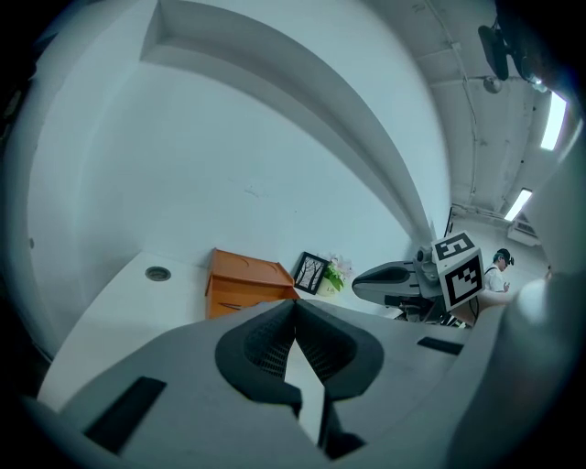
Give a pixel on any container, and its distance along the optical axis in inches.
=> (x=240, y=282), 13.8in
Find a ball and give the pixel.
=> I can't see the ball here.
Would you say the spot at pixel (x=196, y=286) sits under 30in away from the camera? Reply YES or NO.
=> YES
